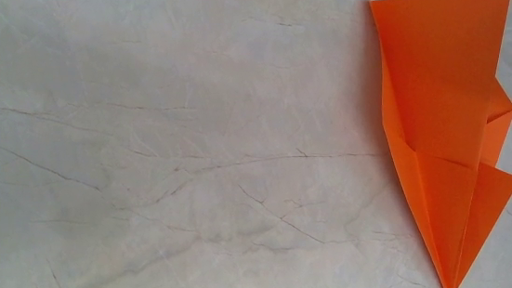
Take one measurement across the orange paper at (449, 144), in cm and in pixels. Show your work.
Real size ≈ 7.7 cm
Edges: (390, 151), (504, 139)
Apparent size = √((504 − 390)² + (151 − 139)²) = 115 px
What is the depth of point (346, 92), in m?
0.229
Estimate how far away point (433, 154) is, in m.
0.225
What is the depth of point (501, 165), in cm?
27.1
